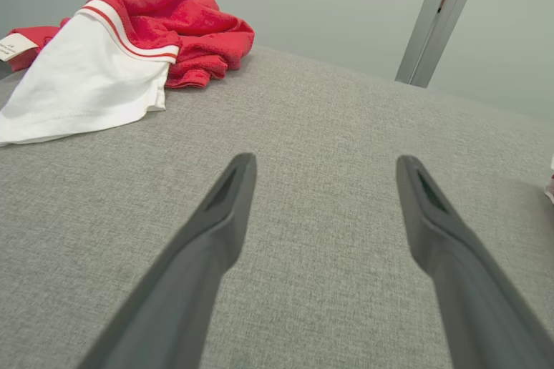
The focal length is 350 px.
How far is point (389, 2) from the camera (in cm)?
67.2
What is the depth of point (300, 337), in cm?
16.9
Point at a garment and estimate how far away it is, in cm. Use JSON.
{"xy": [151, 39], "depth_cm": 29.9}
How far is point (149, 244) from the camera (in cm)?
19.0
